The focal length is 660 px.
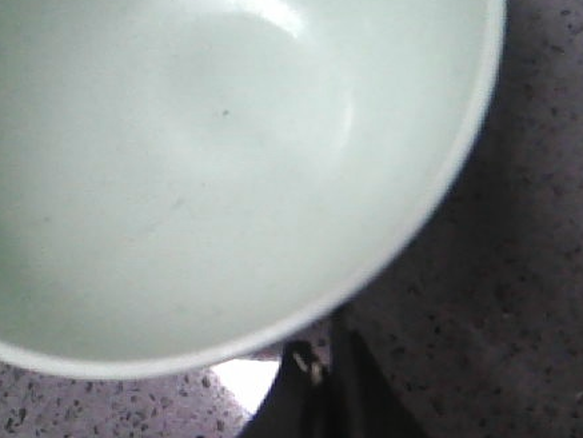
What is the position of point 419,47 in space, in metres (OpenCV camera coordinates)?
(0.028, -0.037, 0.141)

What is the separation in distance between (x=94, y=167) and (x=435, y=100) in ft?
0.294

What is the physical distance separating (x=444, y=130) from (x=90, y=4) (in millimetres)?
106

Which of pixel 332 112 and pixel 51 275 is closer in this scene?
pixel 51 275

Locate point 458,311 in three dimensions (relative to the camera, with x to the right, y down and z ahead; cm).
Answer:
(4.0, 2.2, 15.7)

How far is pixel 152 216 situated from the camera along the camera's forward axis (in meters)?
0.168

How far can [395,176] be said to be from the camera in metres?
0.141

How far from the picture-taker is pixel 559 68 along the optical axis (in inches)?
6.49

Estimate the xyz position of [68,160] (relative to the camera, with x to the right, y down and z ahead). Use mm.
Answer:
(-56, -15, 170)

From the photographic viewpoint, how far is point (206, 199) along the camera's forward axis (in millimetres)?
170

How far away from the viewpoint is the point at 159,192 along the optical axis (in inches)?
6.73

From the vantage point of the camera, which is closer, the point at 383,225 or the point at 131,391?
the point at 383,225

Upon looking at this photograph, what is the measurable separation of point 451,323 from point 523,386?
0.021 m

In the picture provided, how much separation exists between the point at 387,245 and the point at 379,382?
0.021m

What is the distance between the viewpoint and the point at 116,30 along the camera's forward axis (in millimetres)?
179

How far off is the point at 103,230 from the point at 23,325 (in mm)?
43

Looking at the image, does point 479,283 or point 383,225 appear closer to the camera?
point 383,225

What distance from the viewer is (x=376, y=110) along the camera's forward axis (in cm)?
15.9

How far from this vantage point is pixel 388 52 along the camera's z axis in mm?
153

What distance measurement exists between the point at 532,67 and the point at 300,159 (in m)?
0.064

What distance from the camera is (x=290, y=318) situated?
105mm
